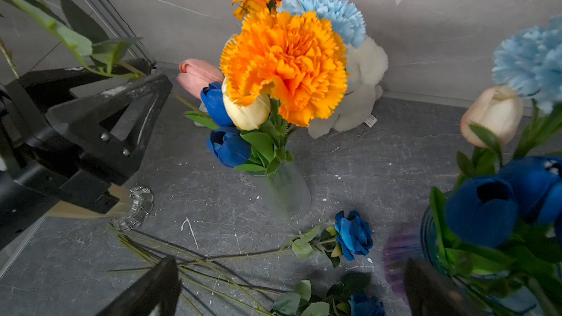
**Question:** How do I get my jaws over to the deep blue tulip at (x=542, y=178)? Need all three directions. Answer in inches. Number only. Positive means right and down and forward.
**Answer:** [5.3, -0.4, 1.7]

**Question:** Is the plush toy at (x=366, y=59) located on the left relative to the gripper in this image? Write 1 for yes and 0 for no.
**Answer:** 0

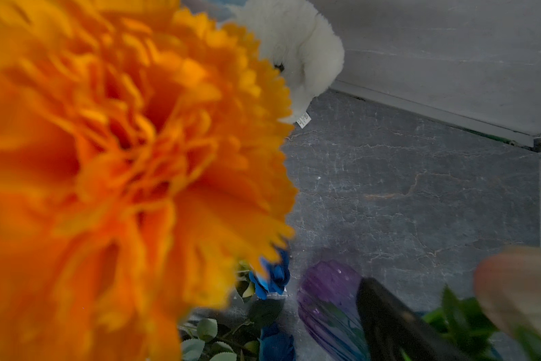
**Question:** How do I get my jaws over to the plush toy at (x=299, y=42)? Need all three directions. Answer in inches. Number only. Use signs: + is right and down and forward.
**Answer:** [1.8, -3.2, 7.3]

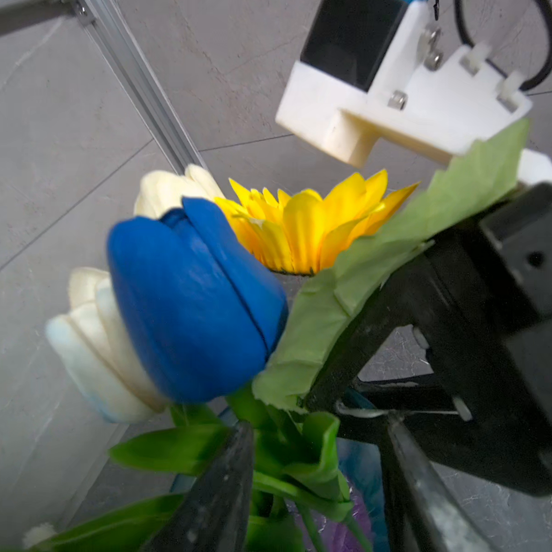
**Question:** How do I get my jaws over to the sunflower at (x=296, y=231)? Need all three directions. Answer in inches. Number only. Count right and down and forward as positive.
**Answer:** [-0.3, -2.0, 1.4]

